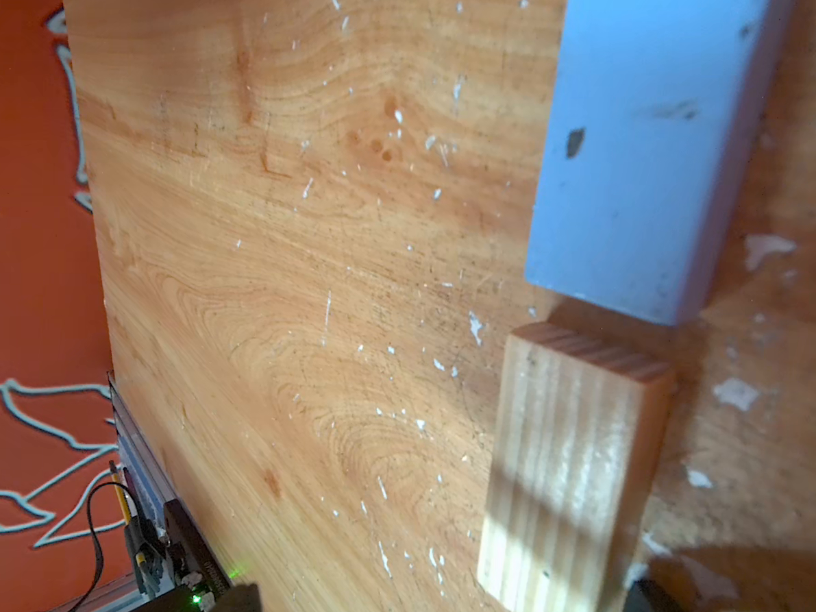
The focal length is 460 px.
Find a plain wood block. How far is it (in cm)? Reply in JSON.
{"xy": [585, 393], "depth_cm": 8.3}
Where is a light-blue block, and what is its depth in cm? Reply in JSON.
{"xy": [676, 14], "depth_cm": 6.3}
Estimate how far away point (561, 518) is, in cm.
9.1
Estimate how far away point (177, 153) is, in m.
0.246
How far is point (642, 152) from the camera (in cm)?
6.9
